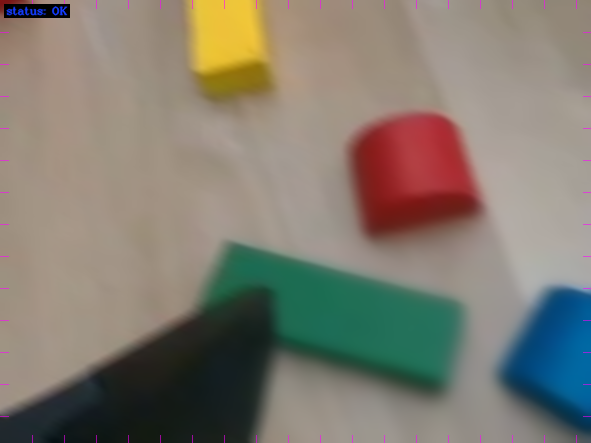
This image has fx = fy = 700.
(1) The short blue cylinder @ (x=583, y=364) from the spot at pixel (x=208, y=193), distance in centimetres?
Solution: around 13.2 cm
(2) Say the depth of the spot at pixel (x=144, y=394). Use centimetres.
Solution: around 7.3 cm
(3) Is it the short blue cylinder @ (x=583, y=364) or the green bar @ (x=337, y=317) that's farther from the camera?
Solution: the green bar
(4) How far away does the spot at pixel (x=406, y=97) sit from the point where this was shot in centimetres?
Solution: around 24.0 cm
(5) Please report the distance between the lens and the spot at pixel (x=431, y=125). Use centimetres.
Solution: around 21.1 cm
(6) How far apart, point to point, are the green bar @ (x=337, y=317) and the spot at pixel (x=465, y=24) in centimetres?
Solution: around 12.3 cm
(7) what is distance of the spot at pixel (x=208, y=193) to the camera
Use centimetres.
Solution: around 23.9 cm
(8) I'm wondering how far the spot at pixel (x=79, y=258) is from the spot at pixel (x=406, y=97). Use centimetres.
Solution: around 12.1 cm
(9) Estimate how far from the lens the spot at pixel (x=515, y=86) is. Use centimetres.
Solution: around 23.2 cm
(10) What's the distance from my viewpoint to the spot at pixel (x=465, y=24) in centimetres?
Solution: around 24.7 cm
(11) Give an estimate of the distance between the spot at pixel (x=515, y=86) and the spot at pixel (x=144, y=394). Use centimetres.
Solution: around 19.4 cm
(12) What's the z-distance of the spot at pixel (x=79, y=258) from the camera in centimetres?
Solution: around 23.9 cm
